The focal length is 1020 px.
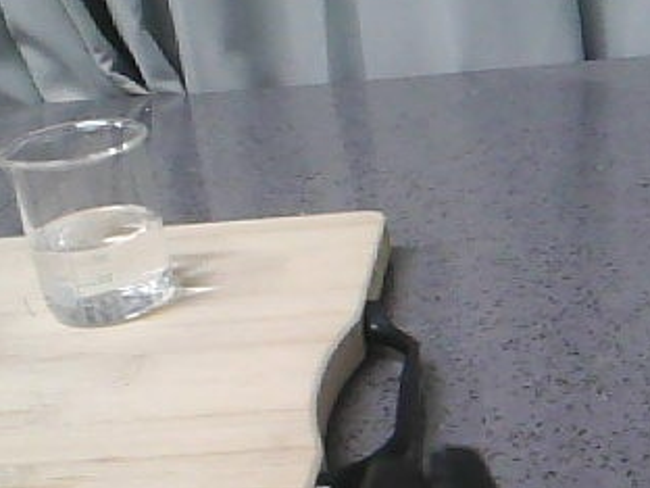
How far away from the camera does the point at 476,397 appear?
0.31m

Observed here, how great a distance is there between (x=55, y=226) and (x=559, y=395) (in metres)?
0.17

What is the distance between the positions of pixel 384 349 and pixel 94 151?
0.12 meters

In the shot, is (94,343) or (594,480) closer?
(594,480)

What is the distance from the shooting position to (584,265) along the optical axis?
15.34 inches

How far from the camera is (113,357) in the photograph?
0.34 m

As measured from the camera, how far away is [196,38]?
0.75m

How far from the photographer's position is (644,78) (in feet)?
2.10

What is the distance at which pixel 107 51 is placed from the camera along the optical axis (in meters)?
0.76

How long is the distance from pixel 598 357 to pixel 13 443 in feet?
0.58

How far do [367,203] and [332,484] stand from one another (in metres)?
0.25

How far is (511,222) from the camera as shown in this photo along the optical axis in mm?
445

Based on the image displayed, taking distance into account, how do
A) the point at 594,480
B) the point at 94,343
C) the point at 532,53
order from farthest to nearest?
the point at 532,53
the point at 94,343
the point at 594,480

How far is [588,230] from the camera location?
422 mm

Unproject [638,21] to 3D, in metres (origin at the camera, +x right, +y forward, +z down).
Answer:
(0.220, 0.700, -0.156)

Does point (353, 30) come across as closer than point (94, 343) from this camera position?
No

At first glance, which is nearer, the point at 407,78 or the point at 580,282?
the point at 580,282

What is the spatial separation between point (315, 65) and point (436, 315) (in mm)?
429

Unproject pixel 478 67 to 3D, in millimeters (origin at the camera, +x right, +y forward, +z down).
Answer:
(109, 722, -126)

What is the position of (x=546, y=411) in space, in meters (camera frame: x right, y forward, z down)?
(0.066, 0.299, 0.050)

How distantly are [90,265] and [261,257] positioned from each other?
0.07 m

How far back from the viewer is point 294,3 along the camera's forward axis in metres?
0.75

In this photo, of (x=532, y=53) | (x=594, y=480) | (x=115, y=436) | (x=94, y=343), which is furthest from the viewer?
(x=532, y=53)
